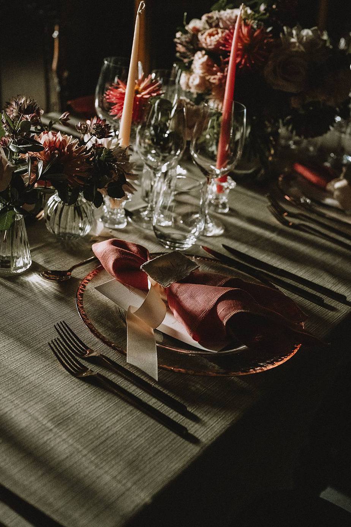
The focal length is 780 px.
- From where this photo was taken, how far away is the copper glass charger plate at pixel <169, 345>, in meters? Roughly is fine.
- 0.92 meters
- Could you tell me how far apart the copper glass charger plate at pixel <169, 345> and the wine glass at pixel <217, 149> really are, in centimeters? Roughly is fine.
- 46 centimeters
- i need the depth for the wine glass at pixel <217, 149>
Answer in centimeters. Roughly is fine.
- 128 centimeters
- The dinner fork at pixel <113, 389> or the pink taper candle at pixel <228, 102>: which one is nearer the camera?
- the dinner fork
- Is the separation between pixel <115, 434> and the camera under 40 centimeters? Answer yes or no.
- no
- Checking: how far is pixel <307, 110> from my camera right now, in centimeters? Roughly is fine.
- 145 centimeters
